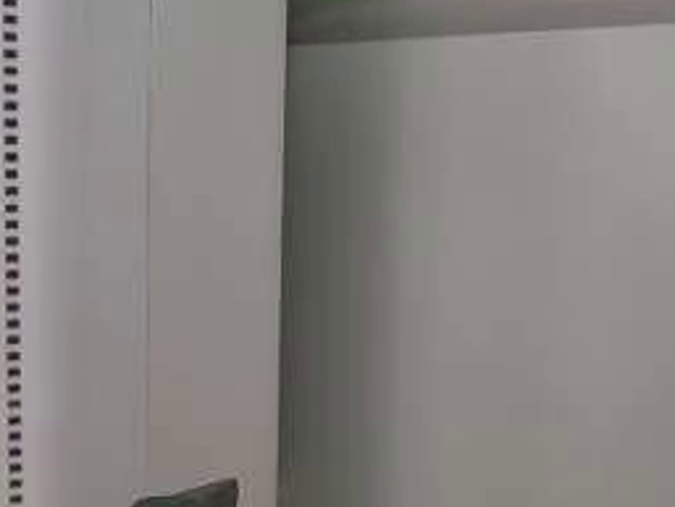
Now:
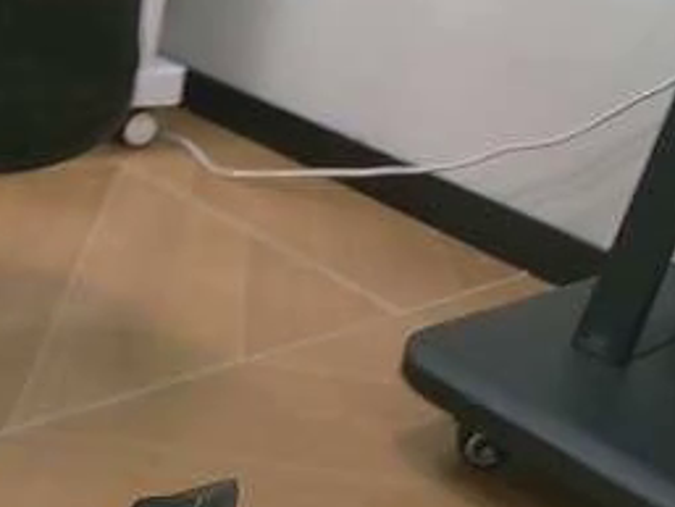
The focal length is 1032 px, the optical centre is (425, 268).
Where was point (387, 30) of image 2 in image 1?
[508, 483]
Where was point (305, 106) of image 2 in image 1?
out of view
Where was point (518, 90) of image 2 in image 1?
out of view
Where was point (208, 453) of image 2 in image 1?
out of view
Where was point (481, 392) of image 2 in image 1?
out of view
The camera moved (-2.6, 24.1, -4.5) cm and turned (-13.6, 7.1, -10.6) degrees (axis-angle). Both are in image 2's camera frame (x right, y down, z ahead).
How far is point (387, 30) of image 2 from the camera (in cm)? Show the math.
Match in image 1: (508, 483)
Lens distortion: small
With the camera's turn undone = (508, 483) rotated by (13.6, -7.1, 10.6) degrees = (362, 236)
Parallax in y = 236 - 30 = 206 px
Pixels from centre = 236 - 268 = -32 px
Depth = (focal length · move down - pixels from centre · move ahead) / parallax = (1032 · 24.1 - (-32) · (-4.5)) / 206 = (24871.2 - 144) / 206 = 24727.2 / 206 = 120.0 cm
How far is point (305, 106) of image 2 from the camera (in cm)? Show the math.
Match in image 1: out of view, so can't triangulate
Estimated depth ≈ 128.3 cm
